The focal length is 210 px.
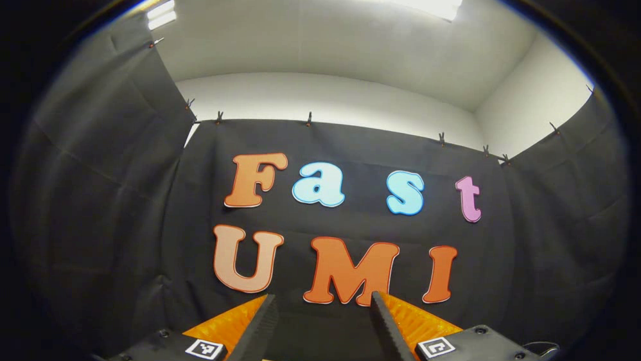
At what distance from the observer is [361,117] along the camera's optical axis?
1.764 metres

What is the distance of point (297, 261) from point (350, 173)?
466 millimetres

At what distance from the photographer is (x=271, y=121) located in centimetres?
108.9

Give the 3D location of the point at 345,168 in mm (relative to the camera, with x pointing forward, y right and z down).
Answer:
(893, 109, -61)

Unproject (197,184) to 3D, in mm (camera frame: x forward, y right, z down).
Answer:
(852, -591, 4)

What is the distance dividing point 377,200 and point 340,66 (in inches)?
76.10

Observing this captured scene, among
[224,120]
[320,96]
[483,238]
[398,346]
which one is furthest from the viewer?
[320,96]

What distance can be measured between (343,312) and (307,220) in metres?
0.427

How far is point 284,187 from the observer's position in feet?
2.776

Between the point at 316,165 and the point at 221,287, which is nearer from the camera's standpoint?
the point at 221,287

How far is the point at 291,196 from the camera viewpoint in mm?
822

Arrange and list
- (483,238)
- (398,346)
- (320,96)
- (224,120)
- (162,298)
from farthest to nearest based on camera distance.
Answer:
(320,96) > (224,120) > (483,238) > (162,298) > (398,346)

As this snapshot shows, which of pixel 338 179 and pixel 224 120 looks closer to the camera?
pixel 338 179

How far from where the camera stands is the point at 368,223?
756mm

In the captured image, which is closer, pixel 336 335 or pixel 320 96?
pixel 336 335

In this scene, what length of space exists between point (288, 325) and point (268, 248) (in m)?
0.352

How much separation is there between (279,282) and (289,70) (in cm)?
240.9

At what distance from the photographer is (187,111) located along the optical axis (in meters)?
1.001

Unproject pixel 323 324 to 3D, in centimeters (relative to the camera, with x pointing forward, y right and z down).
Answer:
(56.6, 1.3, 58.9)

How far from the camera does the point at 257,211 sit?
787 mm

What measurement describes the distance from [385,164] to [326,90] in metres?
1.455

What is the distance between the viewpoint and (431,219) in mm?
757

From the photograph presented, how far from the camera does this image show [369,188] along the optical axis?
0.836 m
